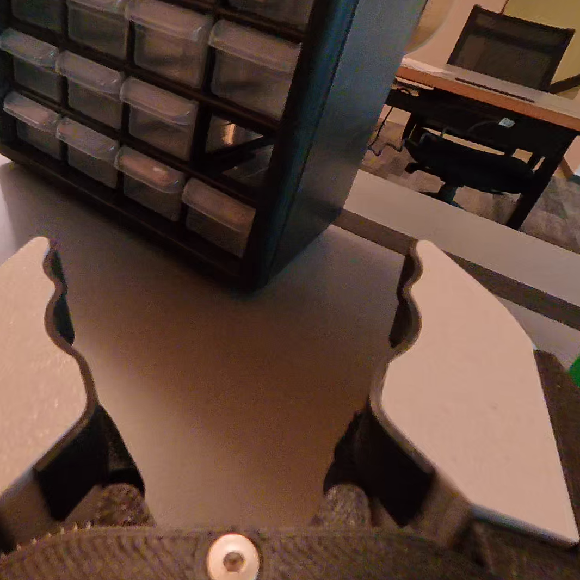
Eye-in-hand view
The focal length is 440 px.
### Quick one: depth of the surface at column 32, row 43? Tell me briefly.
Approximately 27.4 centimetres.

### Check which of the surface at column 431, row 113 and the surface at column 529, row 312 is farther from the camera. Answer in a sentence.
The surface at column 431, row 113 is farther.

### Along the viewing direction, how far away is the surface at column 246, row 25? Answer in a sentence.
It's about 21.9 centimetres away.

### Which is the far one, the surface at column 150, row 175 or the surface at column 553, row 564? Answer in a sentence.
The surface at column 150, row 175, it's more distant.

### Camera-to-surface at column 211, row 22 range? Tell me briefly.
Approximately 22.5 centimetres.

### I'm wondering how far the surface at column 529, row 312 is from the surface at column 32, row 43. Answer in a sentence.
It comes to 43.7 centimetres.

